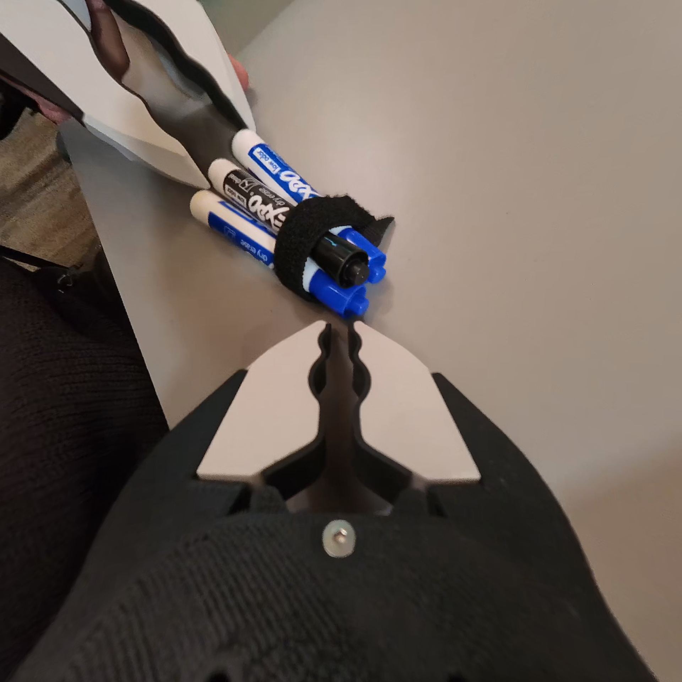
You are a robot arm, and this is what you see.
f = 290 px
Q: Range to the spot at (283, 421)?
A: ~3.1 in
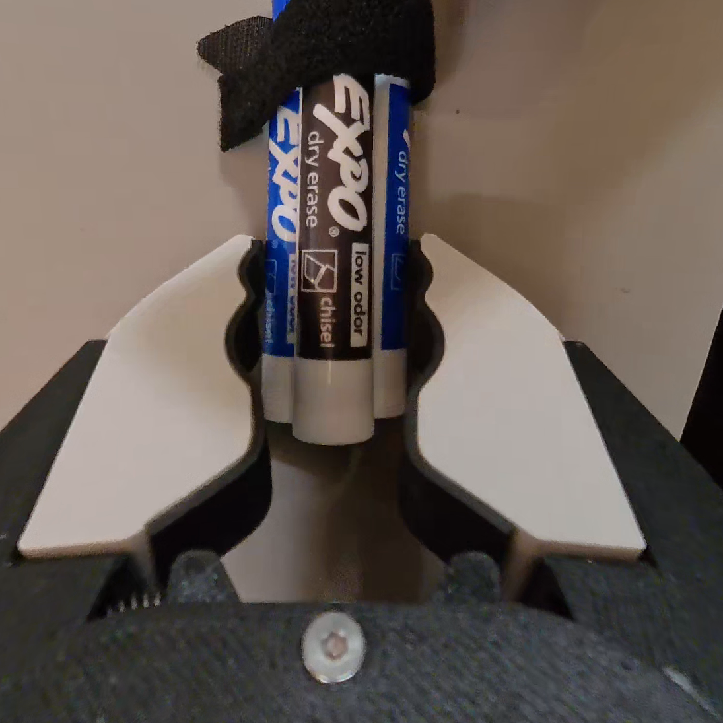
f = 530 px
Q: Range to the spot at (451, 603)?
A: ~2.4 in
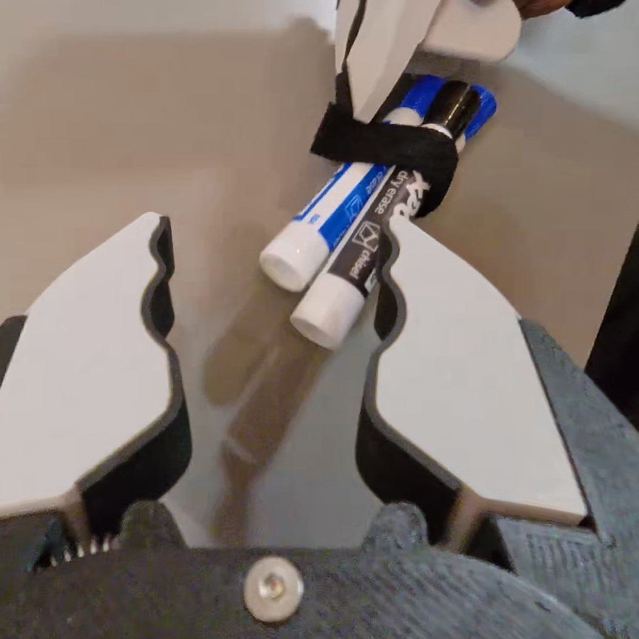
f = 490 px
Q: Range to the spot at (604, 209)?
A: ~10.0 in
